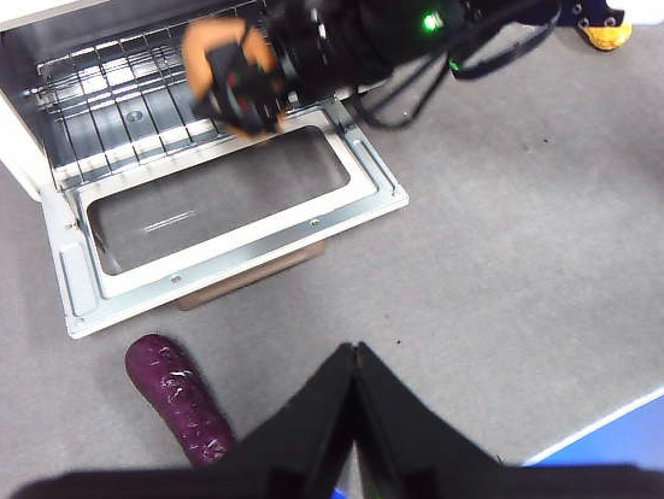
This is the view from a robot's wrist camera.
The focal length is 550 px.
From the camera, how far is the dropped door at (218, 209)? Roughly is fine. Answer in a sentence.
Relative to the camera, the dropped door at (218, 209) sits at a depth of 54 cm.
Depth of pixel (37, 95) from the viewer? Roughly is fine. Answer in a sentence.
Pixel (37, 95) lies at roughly 55 cm from the camera.
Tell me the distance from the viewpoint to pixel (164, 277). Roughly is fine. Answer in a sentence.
Along the camera's viewing axis, pixel (164, 277) is 44 cm out.
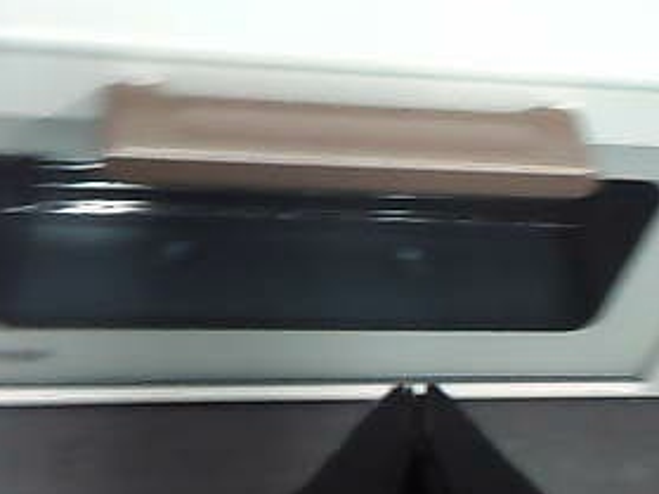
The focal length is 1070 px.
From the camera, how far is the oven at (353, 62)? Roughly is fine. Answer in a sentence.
Relative to the camera, the oven at (353, 62) sits at a depth of 29 cm.
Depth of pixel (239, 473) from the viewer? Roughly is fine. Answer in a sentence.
Pixel (239, 473) lies at roughly 44 cm from the camera.
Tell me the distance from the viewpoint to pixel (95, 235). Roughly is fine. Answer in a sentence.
Along the camera's viewing axis, pixel (95, 235) is 35 cm out.
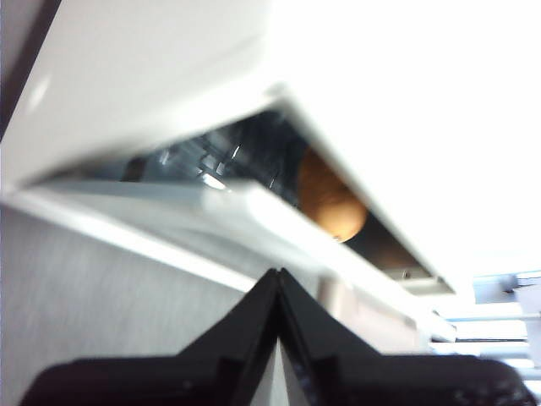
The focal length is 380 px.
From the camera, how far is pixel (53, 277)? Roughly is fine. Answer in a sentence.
Relative to the camera, pixel (53, 277) sits at a depth of 25 cm.
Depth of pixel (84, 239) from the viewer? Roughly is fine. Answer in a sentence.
Pixel (84, 239) lies at roughly 27 cm from the camera.
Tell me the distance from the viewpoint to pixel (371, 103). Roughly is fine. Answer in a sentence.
Along the camera's viewing axis, pixel (371, 103) is 18 cm out.
